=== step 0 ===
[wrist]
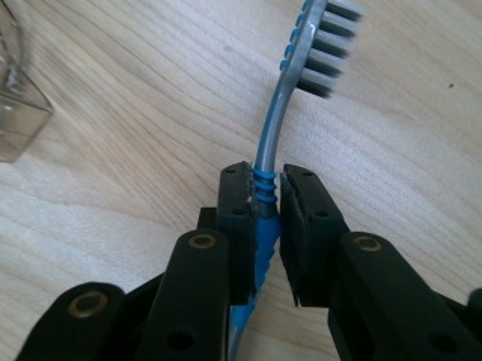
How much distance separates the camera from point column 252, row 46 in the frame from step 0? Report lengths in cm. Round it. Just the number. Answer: 14
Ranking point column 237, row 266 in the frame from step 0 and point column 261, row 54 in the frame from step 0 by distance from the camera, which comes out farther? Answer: point column 261, row 54 in the frame from step 0
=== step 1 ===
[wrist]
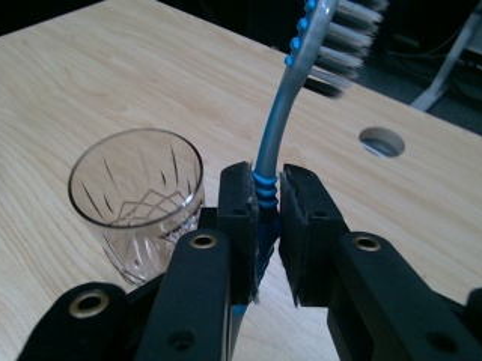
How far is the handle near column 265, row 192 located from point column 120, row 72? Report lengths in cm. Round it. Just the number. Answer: 42
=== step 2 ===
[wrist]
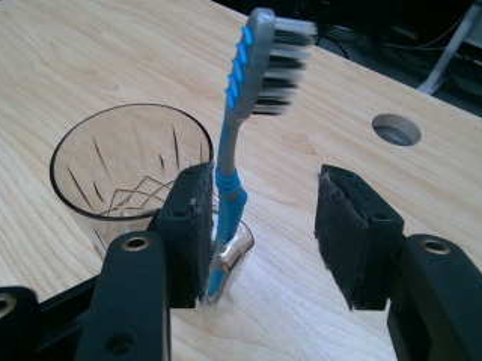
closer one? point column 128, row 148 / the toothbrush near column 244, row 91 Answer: toothbrush near column 244, row 91
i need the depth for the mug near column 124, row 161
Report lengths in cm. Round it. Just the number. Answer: 21
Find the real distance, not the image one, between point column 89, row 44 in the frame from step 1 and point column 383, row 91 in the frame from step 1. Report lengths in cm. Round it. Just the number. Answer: 149
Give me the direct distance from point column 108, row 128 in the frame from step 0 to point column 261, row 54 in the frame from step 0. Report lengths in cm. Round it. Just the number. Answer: 7
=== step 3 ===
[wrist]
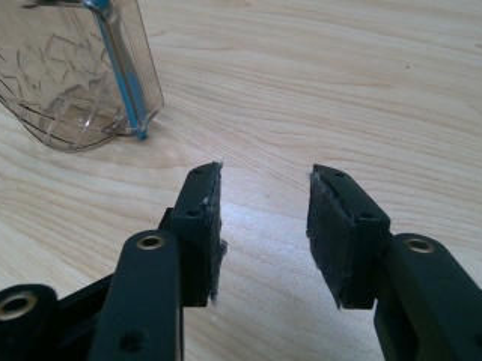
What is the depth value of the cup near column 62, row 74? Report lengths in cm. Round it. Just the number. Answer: 15
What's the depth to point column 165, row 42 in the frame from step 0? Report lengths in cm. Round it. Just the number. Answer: 13
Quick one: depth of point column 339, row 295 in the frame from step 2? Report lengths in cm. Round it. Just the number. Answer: 22
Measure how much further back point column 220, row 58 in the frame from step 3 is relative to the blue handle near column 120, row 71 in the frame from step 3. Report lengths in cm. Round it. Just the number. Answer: 9
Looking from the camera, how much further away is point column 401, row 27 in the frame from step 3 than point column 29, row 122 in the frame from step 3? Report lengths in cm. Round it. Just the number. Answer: 6
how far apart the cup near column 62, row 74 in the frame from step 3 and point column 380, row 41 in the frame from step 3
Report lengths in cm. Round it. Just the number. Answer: 20
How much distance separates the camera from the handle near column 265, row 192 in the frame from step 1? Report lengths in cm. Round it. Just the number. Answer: 10
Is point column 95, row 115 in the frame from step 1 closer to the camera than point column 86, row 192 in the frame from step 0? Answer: no
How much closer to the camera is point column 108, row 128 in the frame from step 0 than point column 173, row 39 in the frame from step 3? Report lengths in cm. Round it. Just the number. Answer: 13
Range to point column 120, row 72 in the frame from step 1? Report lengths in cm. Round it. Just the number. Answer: 44
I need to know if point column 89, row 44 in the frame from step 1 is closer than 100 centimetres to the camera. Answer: yes
